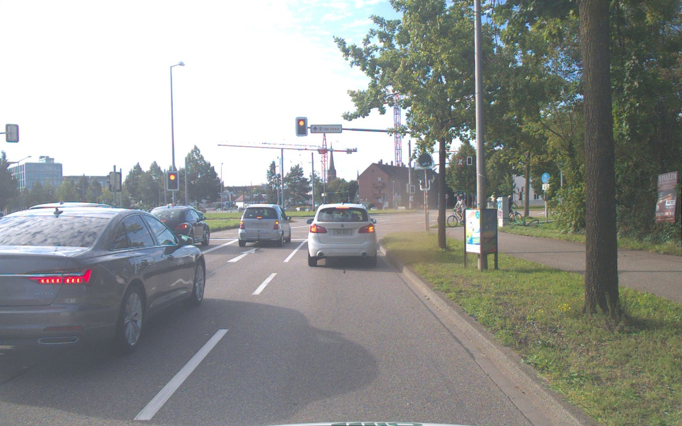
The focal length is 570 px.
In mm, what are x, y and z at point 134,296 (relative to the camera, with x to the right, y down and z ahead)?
(-2162, 842, 5833)

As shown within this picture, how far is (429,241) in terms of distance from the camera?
20.4m

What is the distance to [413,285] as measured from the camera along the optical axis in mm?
11086

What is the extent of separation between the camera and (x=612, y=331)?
5.98 m

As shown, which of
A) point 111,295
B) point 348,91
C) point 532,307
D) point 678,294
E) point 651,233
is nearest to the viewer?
point 111,295

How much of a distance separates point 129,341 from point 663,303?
6.49m

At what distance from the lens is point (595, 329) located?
234 inches

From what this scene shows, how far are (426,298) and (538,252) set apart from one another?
679cm

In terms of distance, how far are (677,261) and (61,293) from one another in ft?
38.2

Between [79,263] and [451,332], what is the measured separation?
422 cm

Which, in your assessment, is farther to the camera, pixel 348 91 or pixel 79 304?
pixel 348 91

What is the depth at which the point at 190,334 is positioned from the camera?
6.84m

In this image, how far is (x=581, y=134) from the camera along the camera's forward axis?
1903 centimetres

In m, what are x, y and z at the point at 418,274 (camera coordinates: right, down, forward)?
(1.46, 1.25, 11.66)

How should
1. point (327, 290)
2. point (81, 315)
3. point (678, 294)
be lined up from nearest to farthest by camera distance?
1. point (81, 315)
2. point (678, 294)
3. point (327, 290)

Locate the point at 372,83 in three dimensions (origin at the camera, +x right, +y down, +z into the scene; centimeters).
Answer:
(70, -318, 1522)

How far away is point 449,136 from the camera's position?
16.1 meters

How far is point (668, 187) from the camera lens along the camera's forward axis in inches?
558

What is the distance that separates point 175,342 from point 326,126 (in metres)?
26.0

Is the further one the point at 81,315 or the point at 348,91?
the point at 348,91

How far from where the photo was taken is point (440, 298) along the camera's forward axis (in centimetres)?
891

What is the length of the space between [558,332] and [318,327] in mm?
2908

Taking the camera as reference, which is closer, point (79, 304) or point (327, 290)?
point (79, 304)
